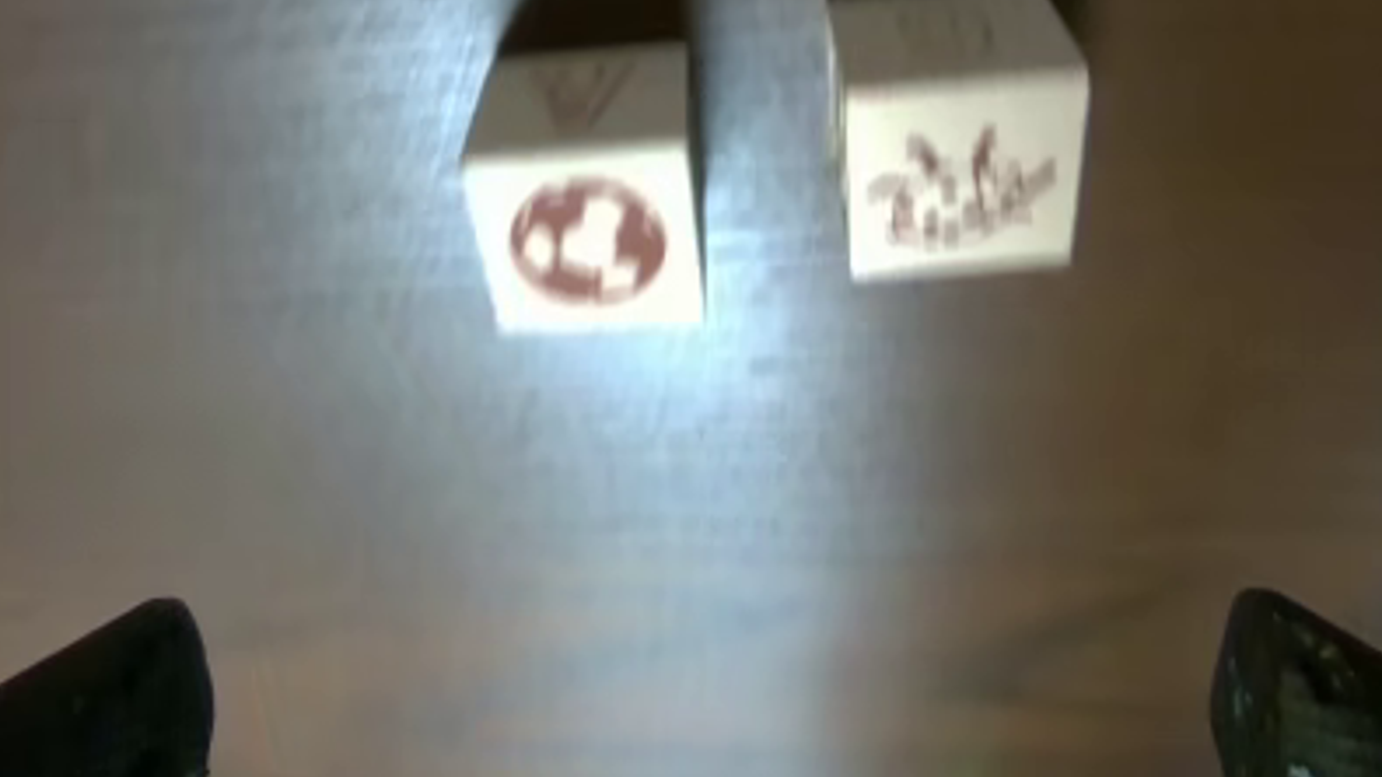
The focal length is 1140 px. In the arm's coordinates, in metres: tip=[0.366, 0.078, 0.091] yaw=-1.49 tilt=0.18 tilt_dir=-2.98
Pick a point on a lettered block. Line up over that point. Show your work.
Lettered block: at (579, 141)
Spot straight below the gripper: (684, 228)
Gap right in the image ≈ -0.013 m
Gap up in the image ≈ 0.012 m
Image right, in the arm's axes = (cos(yaw), sin(yaw)) = (cos(-1.49), sin(-1.49)) = (0.081, -0.997)
Image up, in the arm's axes = (-sin(yaw), cos(yaw)) = (0.997, 0.081)
Move = gap right × image right + gap up × image up = -0.013 × (0.081, -0.997) + 0.012 × (0.997, 0.081) = (0.011, 0.014) m
Goal = tip + move = (0.366, 0.078) + (0.011, 0.014) = (0.377, 0.092) m
Length of the move = √(0.011² + 0.014²) = 0.018 m
Lined up already (within 0.02 m)? 0.018 < 0.02, so yes
